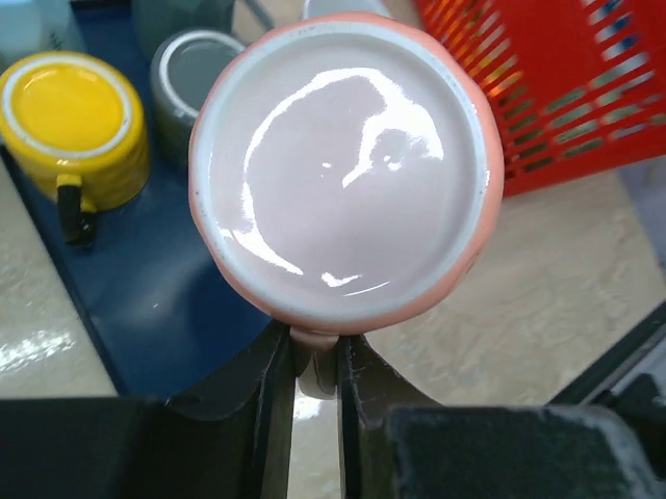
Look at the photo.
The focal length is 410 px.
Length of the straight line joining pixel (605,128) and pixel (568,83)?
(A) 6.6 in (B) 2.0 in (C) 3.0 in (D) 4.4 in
(B)
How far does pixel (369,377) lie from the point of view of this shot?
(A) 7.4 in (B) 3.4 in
(B)
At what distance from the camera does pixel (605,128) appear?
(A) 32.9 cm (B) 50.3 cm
(A)
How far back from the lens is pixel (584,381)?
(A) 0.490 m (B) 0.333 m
(A)
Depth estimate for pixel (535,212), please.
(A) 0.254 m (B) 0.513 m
(B)
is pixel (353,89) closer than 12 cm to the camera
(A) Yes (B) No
(A)
